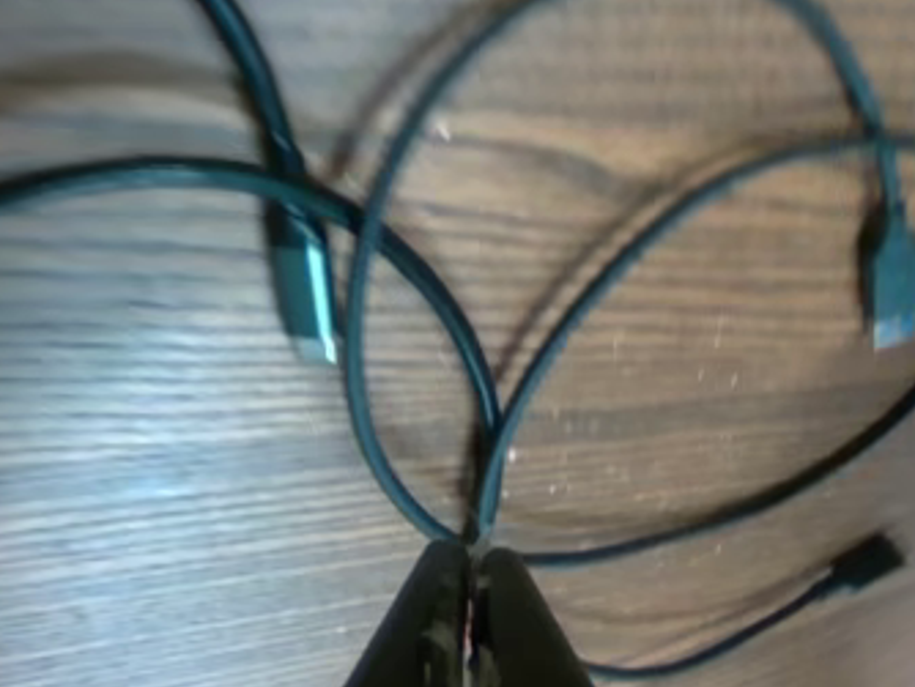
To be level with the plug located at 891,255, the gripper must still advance 13.1 cm.
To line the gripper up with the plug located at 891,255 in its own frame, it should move 10.3 cm right and 2.2 cm down.
